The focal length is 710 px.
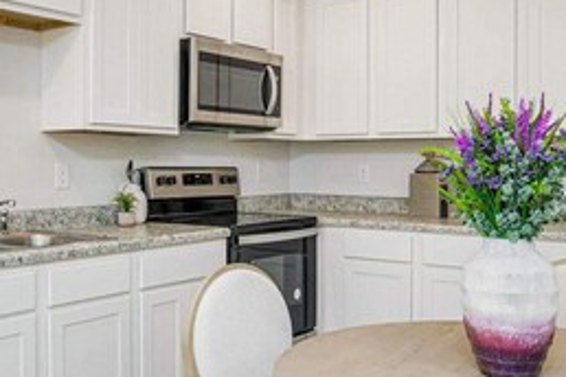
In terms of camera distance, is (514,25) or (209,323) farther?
(514,25)

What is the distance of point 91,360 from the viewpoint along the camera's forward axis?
8.79 feet

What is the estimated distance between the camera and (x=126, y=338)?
9.28 feet

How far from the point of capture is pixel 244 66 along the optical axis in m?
3.76

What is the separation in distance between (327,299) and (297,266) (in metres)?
0.31

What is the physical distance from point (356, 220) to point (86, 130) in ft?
4.96

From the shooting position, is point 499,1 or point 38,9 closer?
point 38,9

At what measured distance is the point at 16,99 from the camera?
304 cm

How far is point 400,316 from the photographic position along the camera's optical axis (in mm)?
3684

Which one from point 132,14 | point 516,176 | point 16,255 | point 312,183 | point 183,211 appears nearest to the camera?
point 516,176

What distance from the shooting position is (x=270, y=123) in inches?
155

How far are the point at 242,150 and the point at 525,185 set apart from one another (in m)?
3.04

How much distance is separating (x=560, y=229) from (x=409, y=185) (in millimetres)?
1056

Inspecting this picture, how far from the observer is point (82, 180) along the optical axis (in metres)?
3.34

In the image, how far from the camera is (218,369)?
180 centimetres

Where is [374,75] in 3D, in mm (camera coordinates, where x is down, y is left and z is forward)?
(-642, -506, 4059)

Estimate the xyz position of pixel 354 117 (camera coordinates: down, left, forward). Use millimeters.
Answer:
(-414, -401, 4133)

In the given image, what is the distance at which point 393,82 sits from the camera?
157 inches

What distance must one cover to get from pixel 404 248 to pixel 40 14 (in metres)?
2.06

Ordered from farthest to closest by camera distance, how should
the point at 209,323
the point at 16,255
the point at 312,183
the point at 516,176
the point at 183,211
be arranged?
the point at 312,183 → the point at 183,211 → the point at 16,255 → the point at 209,323 → the point at 516,176

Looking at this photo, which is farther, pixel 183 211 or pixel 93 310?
pixel 183 211

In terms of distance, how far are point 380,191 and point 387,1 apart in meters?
1.15

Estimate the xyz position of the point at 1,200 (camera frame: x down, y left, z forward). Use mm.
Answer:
(51, 1210, 2967)
